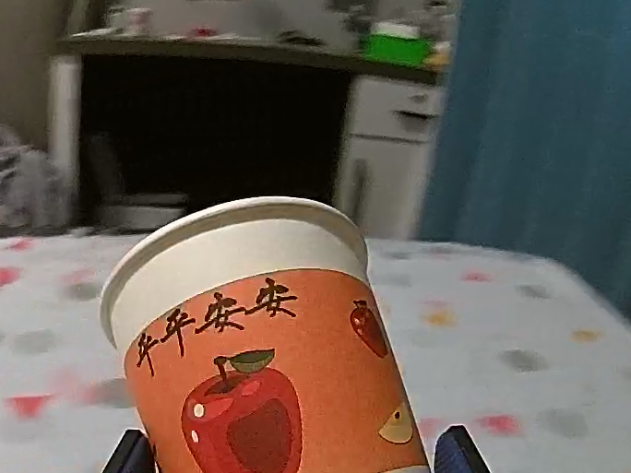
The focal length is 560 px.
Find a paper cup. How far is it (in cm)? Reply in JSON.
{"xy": [244, 316], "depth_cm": 9.7}
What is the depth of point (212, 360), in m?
0.096
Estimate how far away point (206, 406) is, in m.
0.094
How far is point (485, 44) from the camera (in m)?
1.061
